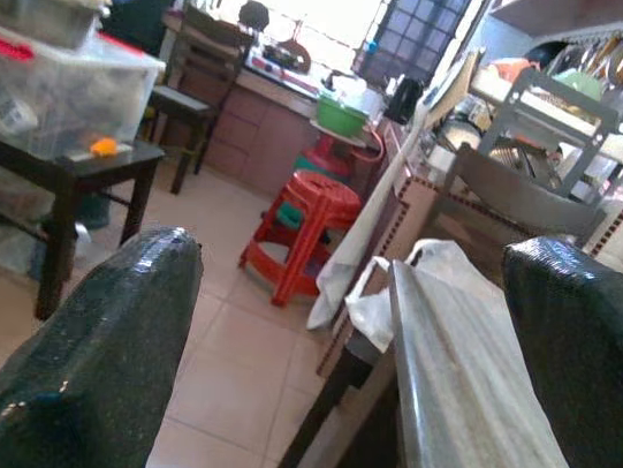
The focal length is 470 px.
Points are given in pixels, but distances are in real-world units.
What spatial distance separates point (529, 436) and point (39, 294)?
1.188 metres

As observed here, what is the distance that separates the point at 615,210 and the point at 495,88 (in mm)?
503

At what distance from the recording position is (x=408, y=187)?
1.230 m

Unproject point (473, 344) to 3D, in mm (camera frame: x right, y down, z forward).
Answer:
(152, 103, 435)

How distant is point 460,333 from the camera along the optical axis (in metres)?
0.442

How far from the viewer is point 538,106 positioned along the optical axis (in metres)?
1.164

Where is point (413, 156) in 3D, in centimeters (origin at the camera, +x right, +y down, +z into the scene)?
(30.1, -22.8, 137.0)

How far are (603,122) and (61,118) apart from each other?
1288mm

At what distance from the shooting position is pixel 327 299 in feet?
5.313

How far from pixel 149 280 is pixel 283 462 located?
106.7 centimetres

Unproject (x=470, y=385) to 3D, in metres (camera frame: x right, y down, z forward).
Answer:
(0.124, 0.117, 0.360)

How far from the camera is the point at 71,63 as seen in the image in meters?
0.971

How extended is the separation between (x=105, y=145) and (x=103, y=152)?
1.8cm

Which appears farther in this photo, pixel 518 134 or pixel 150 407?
pixel 518 134

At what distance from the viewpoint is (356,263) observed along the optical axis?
4.967 ft

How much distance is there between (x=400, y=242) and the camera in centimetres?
127.6

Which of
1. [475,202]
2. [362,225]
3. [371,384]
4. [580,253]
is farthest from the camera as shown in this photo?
[362,225]

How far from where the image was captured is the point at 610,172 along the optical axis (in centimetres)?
130.6

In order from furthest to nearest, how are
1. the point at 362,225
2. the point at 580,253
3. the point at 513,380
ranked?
the point at 362,225
the point at 513,380
the point at 580,253

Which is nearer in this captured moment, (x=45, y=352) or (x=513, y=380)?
(x=45, y=352)

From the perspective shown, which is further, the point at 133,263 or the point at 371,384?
the point at 371,384

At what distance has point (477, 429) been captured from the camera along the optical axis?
0.311 m

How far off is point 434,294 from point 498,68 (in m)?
0.907
